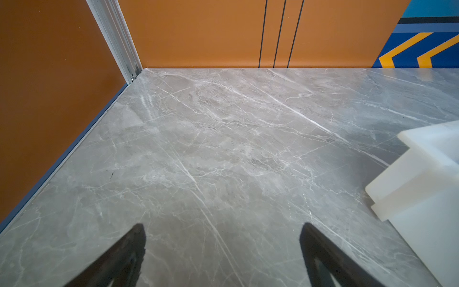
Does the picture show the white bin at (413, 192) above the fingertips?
yes
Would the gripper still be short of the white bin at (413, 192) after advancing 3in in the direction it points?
no
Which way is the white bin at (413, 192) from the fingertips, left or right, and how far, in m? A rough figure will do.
right by 0.15m
